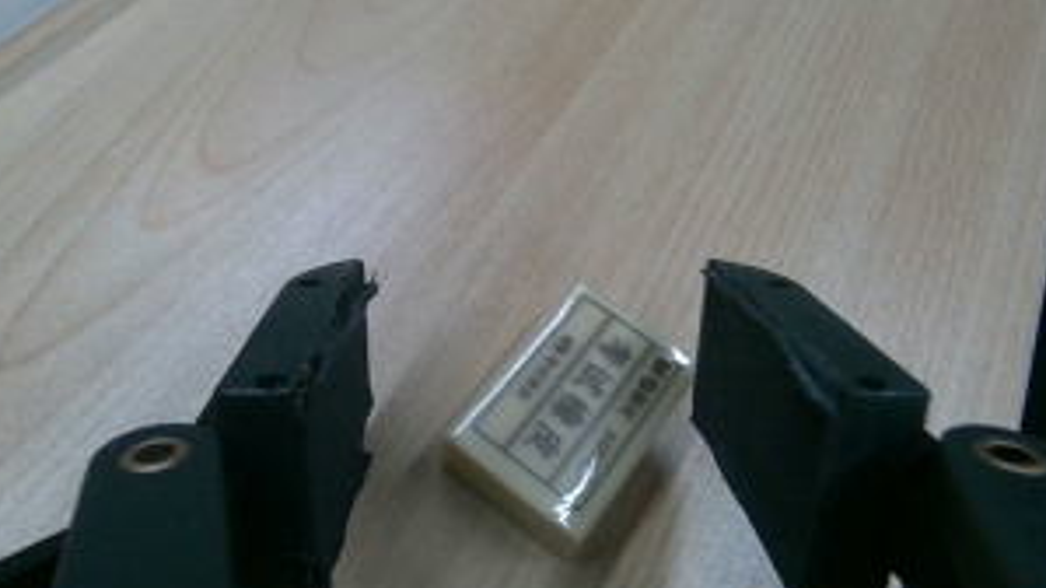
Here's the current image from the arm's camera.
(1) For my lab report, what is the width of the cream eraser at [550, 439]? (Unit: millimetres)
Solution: 21 millimetres
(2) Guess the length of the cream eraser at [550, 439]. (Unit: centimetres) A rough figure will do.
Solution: 3 centimetres
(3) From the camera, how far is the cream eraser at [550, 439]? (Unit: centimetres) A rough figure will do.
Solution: 10 centimetres
